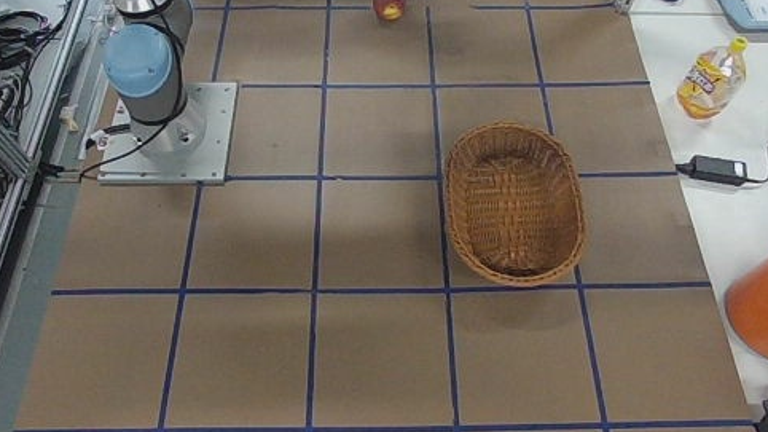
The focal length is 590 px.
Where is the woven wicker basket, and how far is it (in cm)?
(517, 192), 114.2 cm
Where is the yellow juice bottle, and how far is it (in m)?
(714, 77), 1.253 m
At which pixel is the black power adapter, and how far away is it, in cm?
(714, 169), 125.0 cm
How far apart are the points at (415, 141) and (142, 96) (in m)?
0.531
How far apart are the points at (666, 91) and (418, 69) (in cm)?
59.3
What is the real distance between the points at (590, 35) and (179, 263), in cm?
104.1
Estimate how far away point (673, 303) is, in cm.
104.6
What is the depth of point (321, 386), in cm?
98.1
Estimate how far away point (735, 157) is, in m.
1.294
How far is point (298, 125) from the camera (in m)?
1.253
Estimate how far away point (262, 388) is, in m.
0.979
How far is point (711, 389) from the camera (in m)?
0.972
